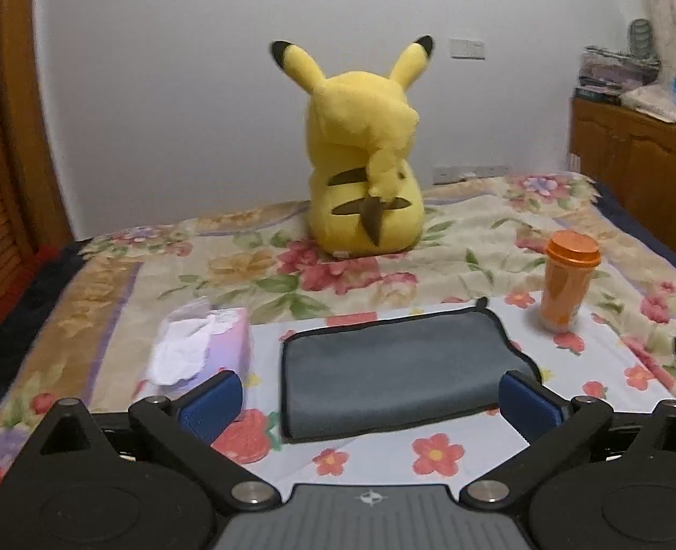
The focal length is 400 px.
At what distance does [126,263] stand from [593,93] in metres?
1.978

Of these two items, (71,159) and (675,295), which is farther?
(71,159)

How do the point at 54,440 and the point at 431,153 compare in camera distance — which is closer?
the point at 54,440

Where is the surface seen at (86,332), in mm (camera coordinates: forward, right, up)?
(581, -434, -96)

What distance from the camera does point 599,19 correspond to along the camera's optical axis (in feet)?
4.546

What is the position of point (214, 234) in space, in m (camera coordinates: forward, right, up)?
(0.938, -0.302, 0.099)

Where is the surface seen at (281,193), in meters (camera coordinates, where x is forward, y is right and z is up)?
(1.753, -0.257, 0.361)

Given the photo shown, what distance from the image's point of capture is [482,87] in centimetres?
159.5

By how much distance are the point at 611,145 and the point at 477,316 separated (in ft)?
4.900

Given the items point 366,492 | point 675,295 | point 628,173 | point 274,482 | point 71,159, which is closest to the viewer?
point 366,492

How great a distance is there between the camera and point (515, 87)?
159.8 centimetres

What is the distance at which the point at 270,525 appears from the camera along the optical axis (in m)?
0.052

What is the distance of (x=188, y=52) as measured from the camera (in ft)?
4.583

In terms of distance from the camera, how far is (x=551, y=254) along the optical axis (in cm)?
47.1

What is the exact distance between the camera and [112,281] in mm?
724

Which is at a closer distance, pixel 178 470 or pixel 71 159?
pixel 178 470

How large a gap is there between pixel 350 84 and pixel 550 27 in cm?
150.2

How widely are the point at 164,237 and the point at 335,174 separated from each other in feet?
1.536

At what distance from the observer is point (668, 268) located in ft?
2.107

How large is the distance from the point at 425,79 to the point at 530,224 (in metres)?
1.027

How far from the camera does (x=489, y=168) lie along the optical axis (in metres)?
1.800

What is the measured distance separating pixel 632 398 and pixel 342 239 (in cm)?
56.3

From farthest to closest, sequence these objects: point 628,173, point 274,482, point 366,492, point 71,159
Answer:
point 71,159, point 628,173, point 274,482, point 366,492
